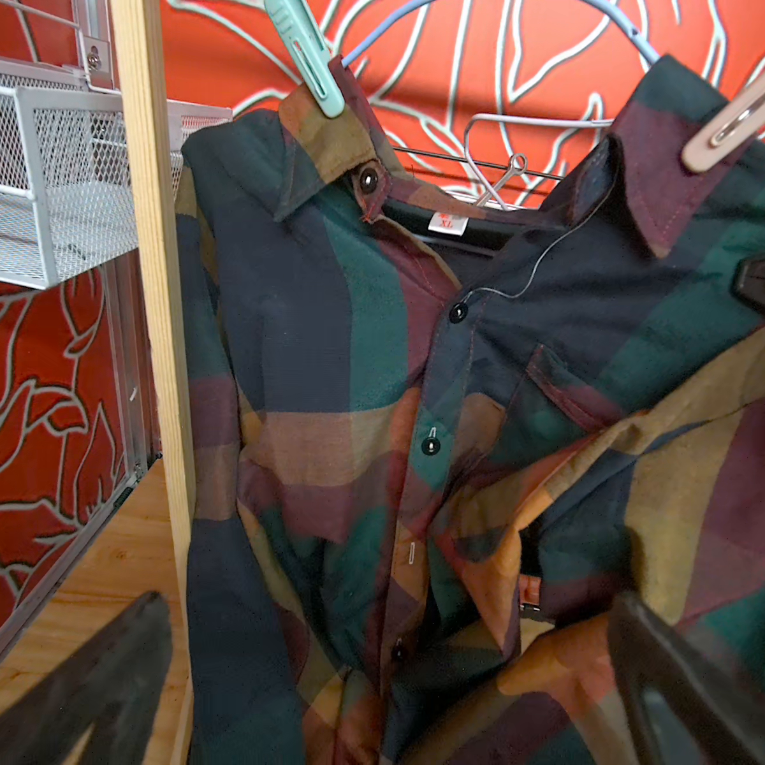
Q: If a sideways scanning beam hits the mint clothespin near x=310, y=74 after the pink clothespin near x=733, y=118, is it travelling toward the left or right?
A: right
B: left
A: B
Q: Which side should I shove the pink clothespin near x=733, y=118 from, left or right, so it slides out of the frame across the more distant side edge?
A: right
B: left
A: A
